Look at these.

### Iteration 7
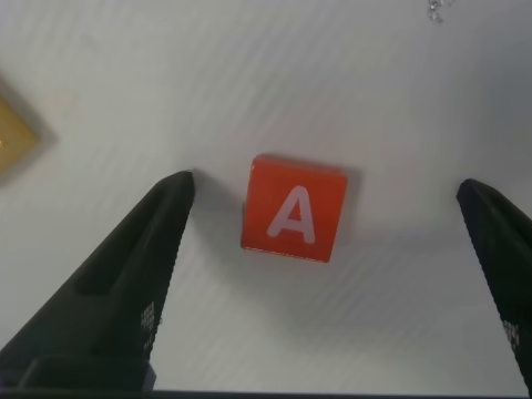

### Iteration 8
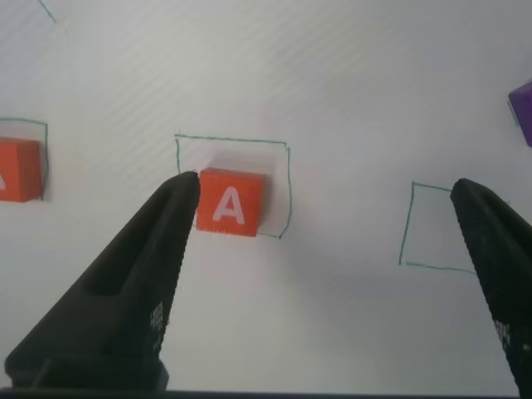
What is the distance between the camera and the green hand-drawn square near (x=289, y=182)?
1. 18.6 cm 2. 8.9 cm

1

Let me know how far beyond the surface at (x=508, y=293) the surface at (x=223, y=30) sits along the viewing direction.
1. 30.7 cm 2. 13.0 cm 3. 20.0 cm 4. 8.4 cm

4

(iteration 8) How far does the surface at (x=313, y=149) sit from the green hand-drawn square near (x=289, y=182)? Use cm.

2.1 cm

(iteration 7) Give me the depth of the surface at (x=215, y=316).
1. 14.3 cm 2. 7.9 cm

1

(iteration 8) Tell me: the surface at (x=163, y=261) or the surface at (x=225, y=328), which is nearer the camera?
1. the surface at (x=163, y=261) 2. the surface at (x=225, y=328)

1

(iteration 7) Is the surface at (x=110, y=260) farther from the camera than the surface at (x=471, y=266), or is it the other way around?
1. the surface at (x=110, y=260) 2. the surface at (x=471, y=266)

2

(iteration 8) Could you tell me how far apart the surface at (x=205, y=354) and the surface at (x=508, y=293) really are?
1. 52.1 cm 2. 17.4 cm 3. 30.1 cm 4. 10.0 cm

2

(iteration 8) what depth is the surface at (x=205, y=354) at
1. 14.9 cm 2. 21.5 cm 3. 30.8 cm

2

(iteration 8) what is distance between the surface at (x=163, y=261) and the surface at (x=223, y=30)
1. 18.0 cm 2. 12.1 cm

2

